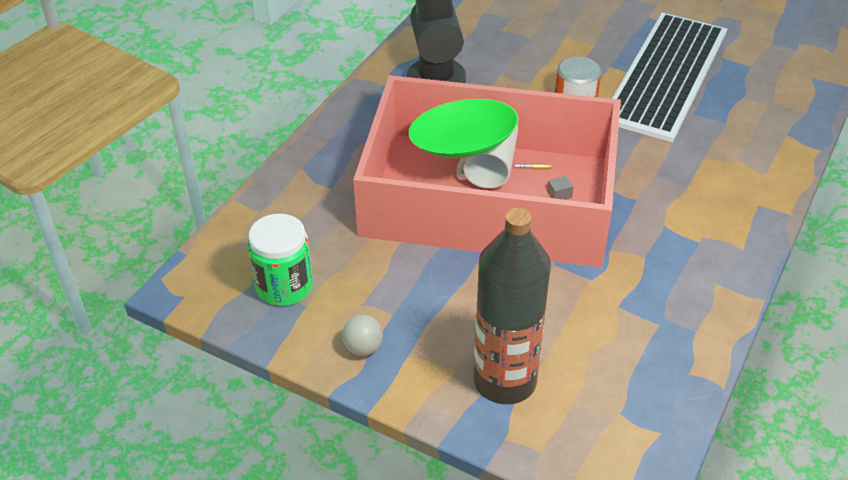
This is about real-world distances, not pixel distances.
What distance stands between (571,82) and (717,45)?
39.5 cm

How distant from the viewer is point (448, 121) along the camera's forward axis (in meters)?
1.699

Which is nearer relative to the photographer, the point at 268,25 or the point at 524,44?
the point at 524,44

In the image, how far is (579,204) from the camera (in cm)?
151.2

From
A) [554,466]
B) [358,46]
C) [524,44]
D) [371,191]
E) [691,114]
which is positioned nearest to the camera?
[554,466]

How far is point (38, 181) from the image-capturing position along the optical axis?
2.058 m

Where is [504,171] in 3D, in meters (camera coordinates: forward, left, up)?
(1.693, -0.130, 0.111)

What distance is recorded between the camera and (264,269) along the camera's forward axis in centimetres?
148.1

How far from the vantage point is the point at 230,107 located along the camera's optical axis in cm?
295.1

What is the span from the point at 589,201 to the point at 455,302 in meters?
0.305

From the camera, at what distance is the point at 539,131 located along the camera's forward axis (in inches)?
68.67

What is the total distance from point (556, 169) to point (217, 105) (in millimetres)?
1481

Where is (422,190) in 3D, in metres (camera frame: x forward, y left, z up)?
(1.543, 0.002, 0.073)

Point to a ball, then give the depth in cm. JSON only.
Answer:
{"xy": [362, 335], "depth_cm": 143.4}

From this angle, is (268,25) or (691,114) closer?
(691,114)

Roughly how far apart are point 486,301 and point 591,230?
0.316 m

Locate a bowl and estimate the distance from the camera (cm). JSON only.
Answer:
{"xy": [463, 127], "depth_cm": 168.9}

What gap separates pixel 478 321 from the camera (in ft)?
4.382

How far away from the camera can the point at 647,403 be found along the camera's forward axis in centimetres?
141.3
